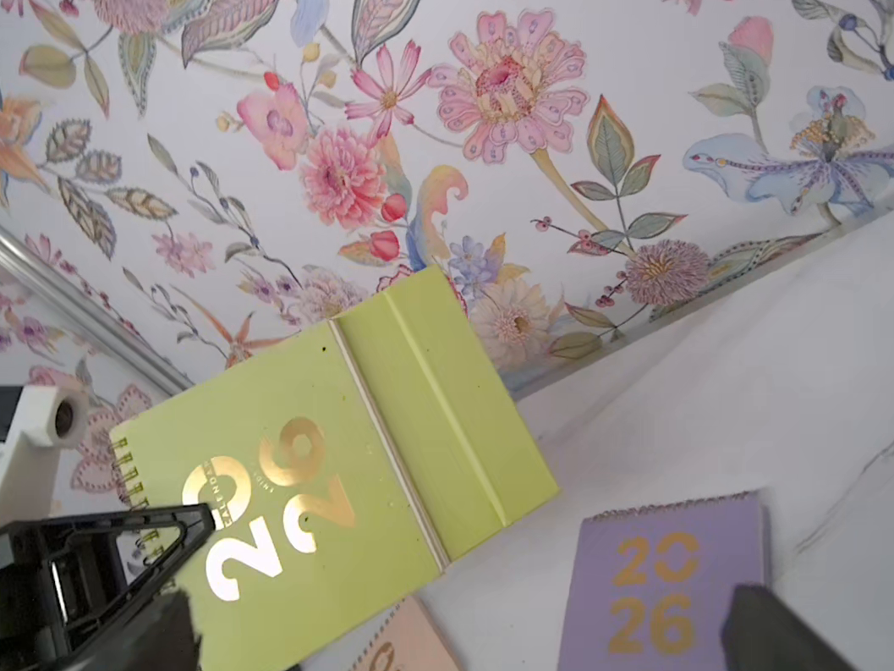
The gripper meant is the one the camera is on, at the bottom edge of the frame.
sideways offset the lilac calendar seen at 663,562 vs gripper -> My estimate is 15.2cm to the right.
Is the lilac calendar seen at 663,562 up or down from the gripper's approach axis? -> Go down.
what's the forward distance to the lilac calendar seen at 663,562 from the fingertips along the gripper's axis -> 23.8cm.
